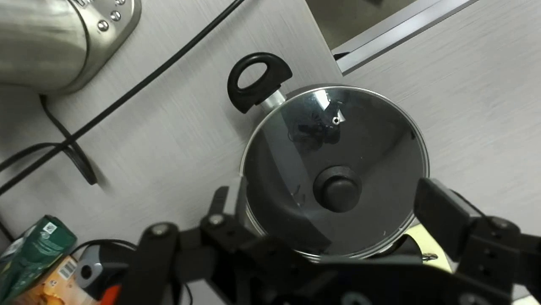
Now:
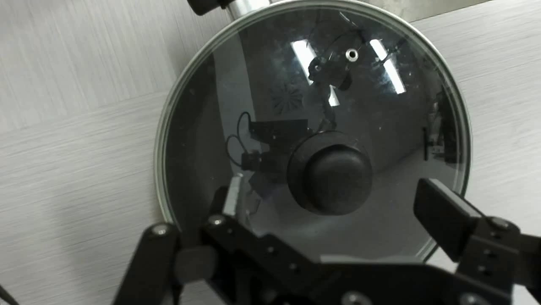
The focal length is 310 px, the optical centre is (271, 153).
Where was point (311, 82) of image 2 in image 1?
[316, 138]
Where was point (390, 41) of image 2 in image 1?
[359, 105]
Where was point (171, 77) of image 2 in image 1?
[232, 132]
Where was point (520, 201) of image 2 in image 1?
[502, 153]
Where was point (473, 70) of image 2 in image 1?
[442, 70]
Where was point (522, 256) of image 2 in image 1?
on the gripper
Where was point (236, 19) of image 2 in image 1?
[266, 114]
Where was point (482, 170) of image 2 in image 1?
[465, 139]
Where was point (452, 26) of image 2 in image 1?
[419, 43]
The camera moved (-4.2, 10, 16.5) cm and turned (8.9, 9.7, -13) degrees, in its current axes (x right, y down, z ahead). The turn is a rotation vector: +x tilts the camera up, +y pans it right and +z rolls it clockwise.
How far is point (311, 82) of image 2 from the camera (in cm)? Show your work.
Match in image 1: (316, 138)
Lens distortion: small
Without the rotation = (316, 138) rotated by (-8.9, -9.7, 13) degrees = (260, 190)
Parallax in y = 190 - 82 = 108 px
Pixels from centre = 190 - 153 = 37 px
Depth = (focal length · move down - pixels from centre · move ahead) / parallax = (310 · 10 - 37 · 16.5) / 108 = (3100 - 610.5) / 108 = 2489.5 / 108 = 23.1 cm
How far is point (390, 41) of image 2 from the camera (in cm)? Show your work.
Match in image 1: (359, 105)
Lens distortion: small
Without the rotation = (359, 105) rotated by (-8.9, -9.7, 13) degrees = (307, 168)
Parallax in y = 168 - 41 = 127 px
Pixels from centre = 168 - 153 = 15 px
Depth = (focal length · move down - pixels from centre · move ahead) / parallax = (310 · 10 - 15 · 16.5) / 127 = (3100 - 247.5) / 127 = 2852.5 / 127 = 22.5 cm
